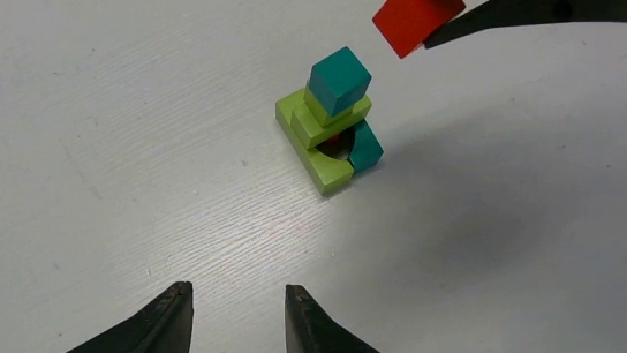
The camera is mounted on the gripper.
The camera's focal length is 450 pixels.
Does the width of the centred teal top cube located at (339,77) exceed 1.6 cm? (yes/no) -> Yes.
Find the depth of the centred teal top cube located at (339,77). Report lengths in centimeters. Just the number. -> 26.1
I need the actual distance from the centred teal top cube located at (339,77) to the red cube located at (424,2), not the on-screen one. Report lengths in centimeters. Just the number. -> 7.1
